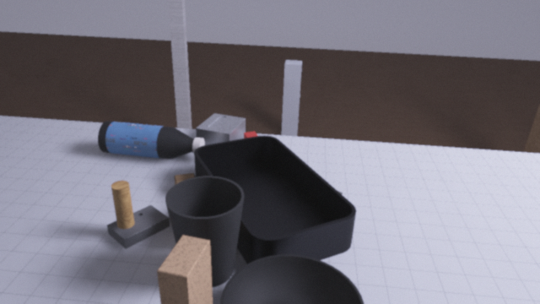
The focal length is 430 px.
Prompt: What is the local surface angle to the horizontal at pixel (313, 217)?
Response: 0 deg.

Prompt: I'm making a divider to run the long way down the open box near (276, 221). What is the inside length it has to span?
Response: 26 centimetres.

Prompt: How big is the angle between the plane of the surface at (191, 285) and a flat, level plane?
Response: 90 deg.

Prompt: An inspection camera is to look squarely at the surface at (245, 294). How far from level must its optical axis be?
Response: 43 deg.

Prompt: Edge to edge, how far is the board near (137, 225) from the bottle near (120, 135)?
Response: 15 centimetres.

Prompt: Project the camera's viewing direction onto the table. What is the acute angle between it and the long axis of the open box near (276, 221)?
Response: 27 deg.

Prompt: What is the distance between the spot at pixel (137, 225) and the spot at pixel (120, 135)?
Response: 24 centimetres.

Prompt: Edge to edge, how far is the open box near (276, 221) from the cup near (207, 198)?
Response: 1 centimetre.

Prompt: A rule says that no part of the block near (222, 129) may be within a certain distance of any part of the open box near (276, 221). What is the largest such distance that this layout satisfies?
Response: 5 centimetres.

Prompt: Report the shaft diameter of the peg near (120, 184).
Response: 2 centimetres.

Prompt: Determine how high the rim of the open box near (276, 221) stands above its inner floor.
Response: 5 centimetres.

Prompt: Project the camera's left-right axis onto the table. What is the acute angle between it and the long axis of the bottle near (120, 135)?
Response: 9 deg.

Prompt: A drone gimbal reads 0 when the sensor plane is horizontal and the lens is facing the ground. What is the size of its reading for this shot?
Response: 63 deg.

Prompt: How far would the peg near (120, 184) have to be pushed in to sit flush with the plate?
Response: 6 centimetres.

